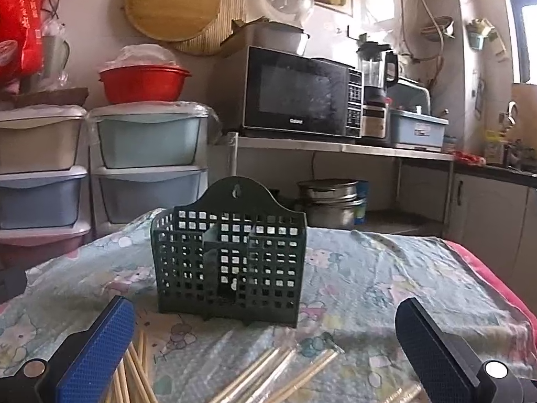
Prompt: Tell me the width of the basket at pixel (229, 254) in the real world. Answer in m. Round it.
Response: 0.17 m

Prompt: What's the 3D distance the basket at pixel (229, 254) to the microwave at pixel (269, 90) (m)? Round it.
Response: 0.72 m

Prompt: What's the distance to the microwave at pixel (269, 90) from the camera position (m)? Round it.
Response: 0.93 m

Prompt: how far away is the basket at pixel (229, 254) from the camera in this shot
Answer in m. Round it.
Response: 0.35 m

